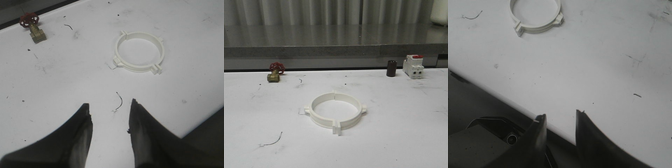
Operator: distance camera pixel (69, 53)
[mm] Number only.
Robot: 443
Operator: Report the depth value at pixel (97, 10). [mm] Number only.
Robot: 530
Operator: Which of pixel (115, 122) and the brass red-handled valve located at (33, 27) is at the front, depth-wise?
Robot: pixel (115, 122)
